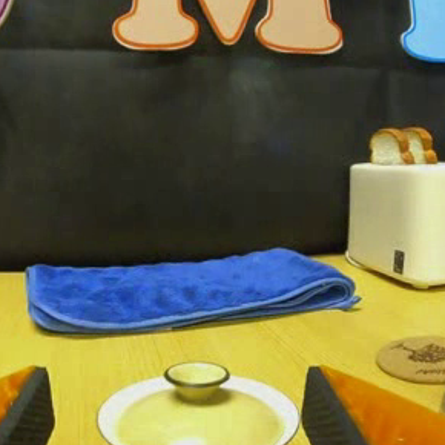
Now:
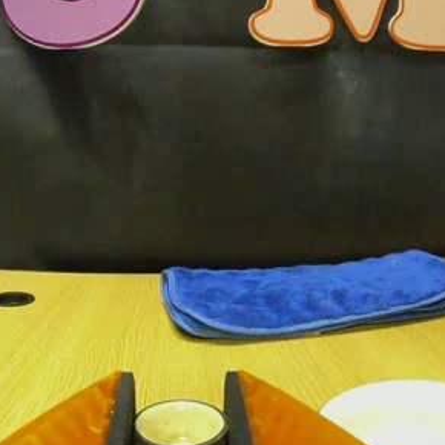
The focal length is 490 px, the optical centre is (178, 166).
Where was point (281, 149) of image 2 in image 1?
[144, 150]
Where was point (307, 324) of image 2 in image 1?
[157, 320]
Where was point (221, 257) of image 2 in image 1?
[88, 254]
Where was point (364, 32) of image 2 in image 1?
[229, 36]
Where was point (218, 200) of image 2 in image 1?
[83, 199]
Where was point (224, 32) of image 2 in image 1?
[91, 36]
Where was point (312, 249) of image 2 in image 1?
[177, 247]
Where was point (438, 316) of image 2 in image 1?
[292, 313]
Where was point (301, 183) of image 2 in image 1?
[164, 183]
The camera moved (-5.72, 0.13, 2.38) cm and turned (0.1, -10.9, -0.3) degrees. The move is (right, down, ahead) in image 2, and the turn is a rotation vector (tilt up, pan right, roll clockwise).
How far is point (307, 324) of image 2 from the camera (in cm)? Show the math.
In image 1: (157, 320)
Lens distortion: too large to triangulate
Estimated depth: about 41.8 cm
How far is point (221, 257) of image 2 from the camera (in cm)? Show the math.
In image 1: (88, 254)
Lens distortion: too large to triangulate
Estimated depth: about 66.6 cm
